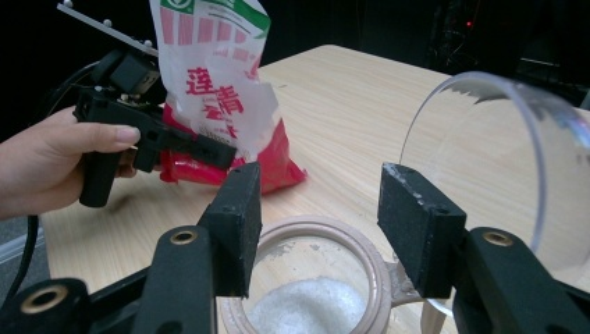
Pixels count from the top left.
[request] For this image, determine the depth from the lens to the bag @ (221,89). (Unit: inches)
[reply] 9.2 inches.
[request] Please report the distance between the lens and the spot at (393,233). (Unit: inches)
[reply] 3.5 inches.
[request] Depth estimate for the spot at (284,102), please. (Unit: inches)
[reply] 19.1 inches.
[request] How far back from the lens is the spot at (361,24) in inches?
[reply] 60.5 inches.
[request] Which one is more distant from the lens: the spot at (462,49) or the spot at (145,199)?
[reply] The spot at (462,49).
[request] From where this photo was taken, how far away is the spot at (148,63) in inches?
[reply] 10.1 inches.
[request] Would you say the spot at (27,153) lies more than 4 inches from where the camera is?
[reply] Yep.
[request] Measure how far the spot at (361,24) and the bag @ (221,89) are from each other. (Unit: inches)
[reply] 59.6 inches.
